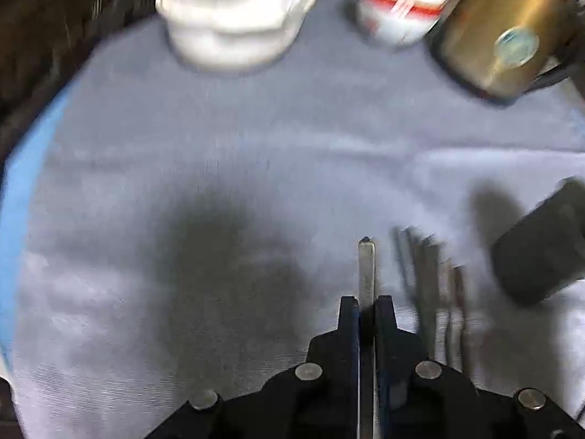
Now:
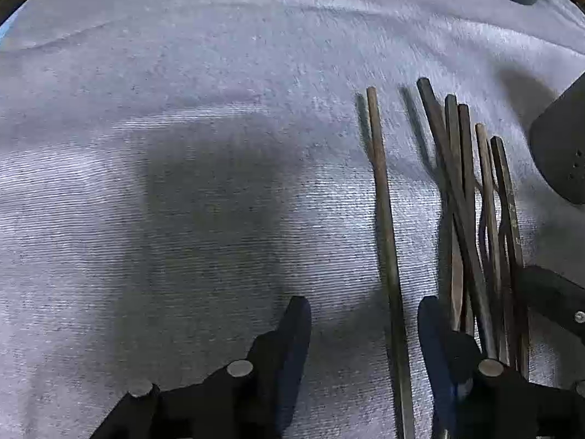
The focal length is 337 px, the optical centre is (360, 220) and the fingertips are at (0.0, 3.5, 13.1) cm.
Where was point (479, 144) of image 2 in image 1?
[448, 274]
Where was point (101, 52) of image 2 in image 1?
[151, 182]
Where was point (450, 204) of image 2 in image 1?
[422, 323]
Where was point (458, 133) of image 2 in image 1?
[432, 269]
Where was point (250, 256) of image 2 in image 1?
[264, 363]
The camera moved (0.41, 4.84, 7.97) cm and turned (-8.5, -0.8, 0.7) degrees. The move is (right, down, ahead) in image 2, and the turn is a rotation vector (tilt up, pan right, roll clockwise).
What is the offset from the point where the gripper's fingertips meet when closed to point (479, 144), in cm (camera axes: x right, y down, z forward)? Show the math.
Same point in image 1: (448, 274)
Lens distortion: too large to triangulate
Depth by eye ≈ 18.7 cm
Right of the camera ≈ 7.1 cm
Down from the camera ≈ -4.5 cm
From the fingertips = (right, down, depth) - fingertips = (7.1, -4.5, 18.7) - (0.0, 3.5, 13.1) = (7.1, -8.0, 5.6) cm
Would closing now pinch that exact spot? no
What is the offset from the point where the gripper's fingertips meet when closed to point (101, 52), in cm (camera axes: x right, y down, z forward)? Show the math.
Same point in image 1: (151, 182)
Lens distortion: too large to triangulate
Depth by eye ≈ 15.0 cm
Right of the camera ≈ -17.0 cm
Down from the camera ≈ -11.0 cm
From the fingertips = (right, down, depth) - fingertips = (-17.0, -11.0, 15.0) - (0.0, 3.5, 13.1) = (-17.0, -14.5, 1.9) cm
Would closing now pinch that exact spot? no
